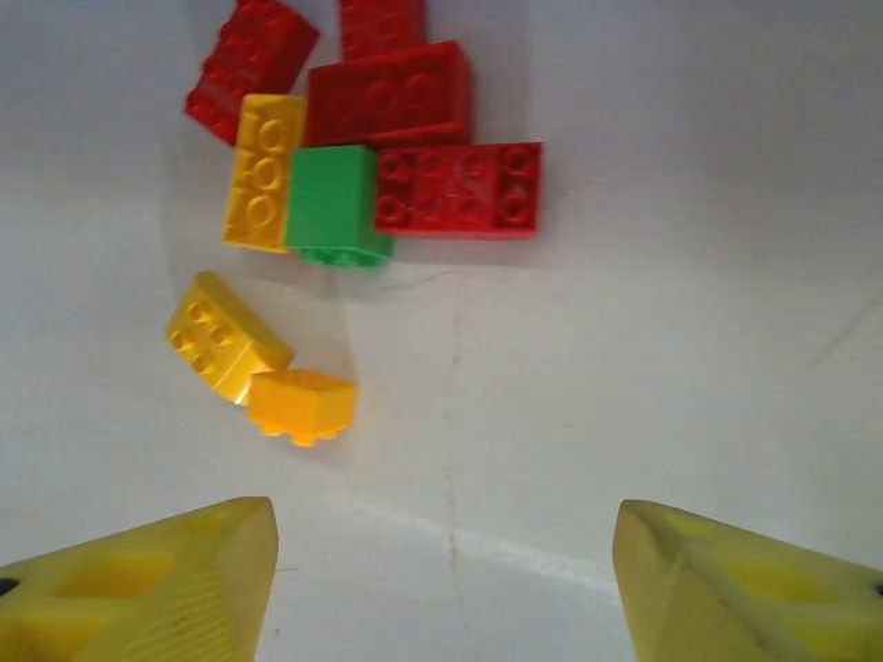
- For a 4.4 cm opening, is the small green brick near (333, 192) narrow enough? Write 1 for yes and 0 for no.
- 1
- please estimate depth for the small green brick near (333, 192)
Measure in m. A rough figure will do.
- Estimated at 0.20 m.
